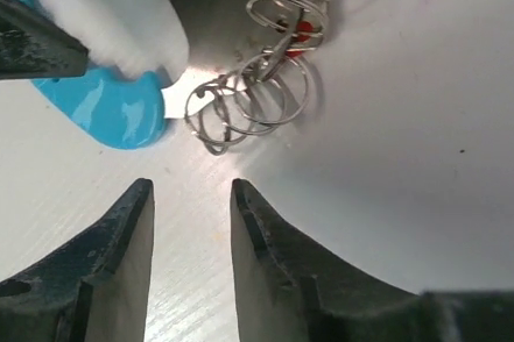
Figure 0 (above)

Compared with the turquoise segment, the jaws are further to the right in the image.
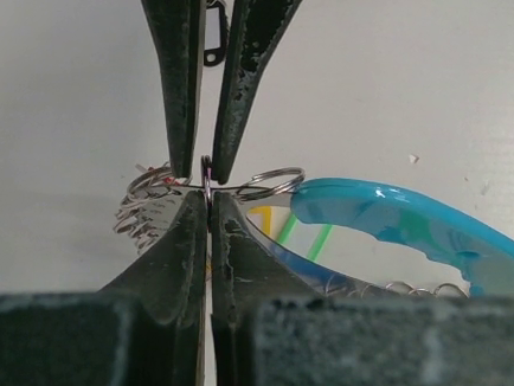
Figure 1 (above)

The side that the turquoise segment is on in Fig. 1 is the right.
